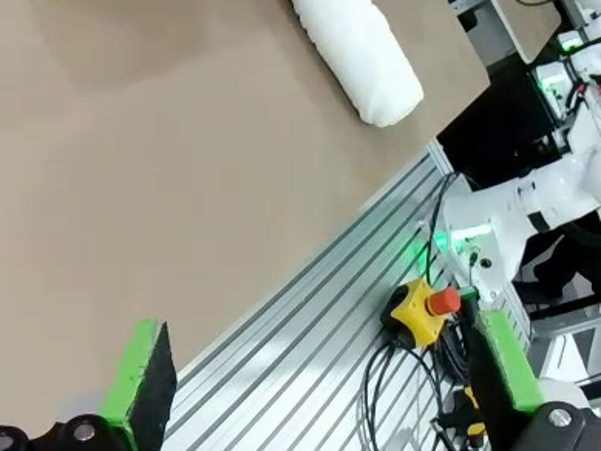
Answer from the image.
Query: Which one is deeper in the image, pixel column 150, row 17 or pixel column 101, row 155?
Result: Pixel column 150, row 17
Query: distance pixel column 101, row 155 and the white towel near column 354, row 37
Report lengths in meters.
Result: 0.338 metres
Query: How far away from the viewer does the white towel near column 354, row 37 sit? Report lengths in meters.
Result: 0.612 metres
Query: Could you work out the distance between pixel column 544, row 416 and pixel column 414, row 166? Report lengths in meters.
Result: 0.954 metres
Query: More than 0.06 metres between the camera and pixel column 544, row 416? Reply YES or NO.
Result: YES
